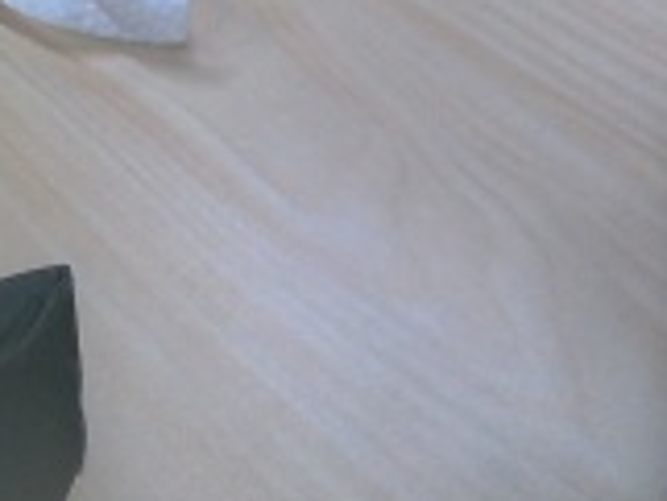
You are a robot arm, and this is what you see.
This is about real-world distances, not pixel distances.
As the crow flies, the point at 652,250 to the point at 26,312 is 128 mm.
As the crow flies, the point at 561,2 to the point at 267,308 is 104 mm.
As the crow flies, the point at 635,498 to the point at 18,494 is 107 mm.
